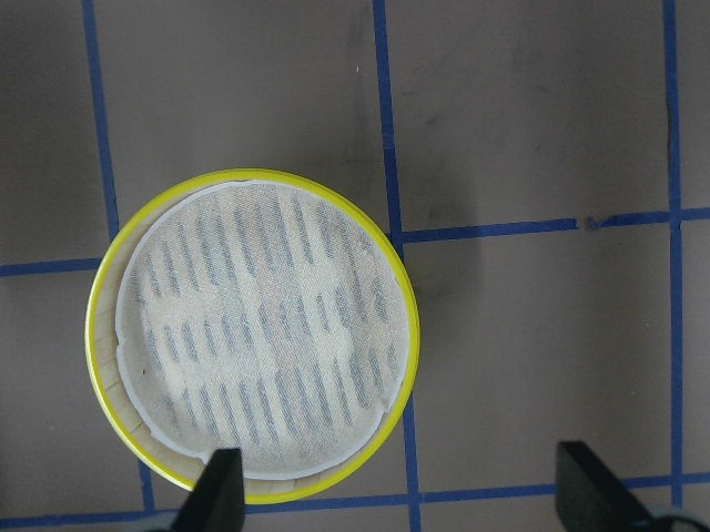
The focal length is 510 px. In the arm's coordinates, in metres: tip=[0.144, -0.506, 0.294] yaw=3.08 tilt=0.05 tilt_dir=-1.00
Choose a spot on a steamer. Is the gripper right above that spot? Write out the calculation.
Steamer: pixel (253, 333)
Where the gripper would land: (384, 332)
Gap right in the image ≈ -0.098 m
Gap up in the image ≈ -0.003 m
Image right, in the arm's axes = (cos(yaw), sin(yaw)) = (cos(3.08), sin(3.08)) = (-0.998, 0.062)
Image up, in the arm's axes = (-sin(yaw), cos(yaw)) = (-0.062, -0.998)
Move = gap right * image right + gap up * image up = -0.098 * (-0.998, 0.062) + (-0.003) * (-0.062, -0.998) = (0.098, -0.003) m
Goal = tip + move = (0.144, -0.506) + (0.098, -0.003) = (0.242, -0.509) m
Distance to move = sqrt(0.098^2 + (-0.003)^2) = 0.098 m
Lined up (within 0.02 m)? 0.098 >= 0.02, so no
